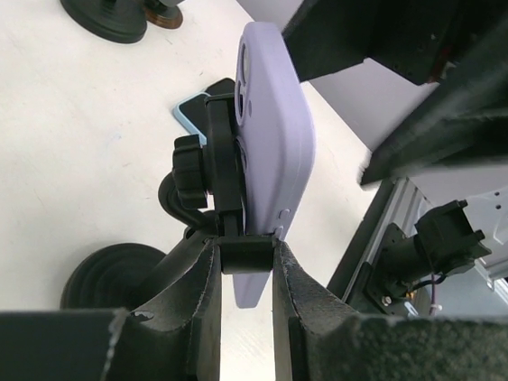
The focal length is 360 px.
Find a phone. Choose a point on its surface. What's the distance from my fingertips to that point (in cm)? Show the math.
Where the fingertips would meet: at (248, 248), depth ≈ 14.9 cm
Phone: at (275, 132), depth ≈ 10.7 cm
Forward = object depth - fingertip depth = 10.7 - 14.9 = -4.2 cm
Right of the fingertips ≈ 0.9 cm
Down from the fingertips ≈ -4.0 cm
Straight-line distance = √(forward² + right² + down²) = √((-4.2)² + 0.9² + (-4.0)²) = 5.9 cm
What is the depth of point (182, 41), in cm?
54.7
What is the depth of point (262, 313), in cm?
38.0
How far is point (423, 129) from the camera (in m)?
0.117
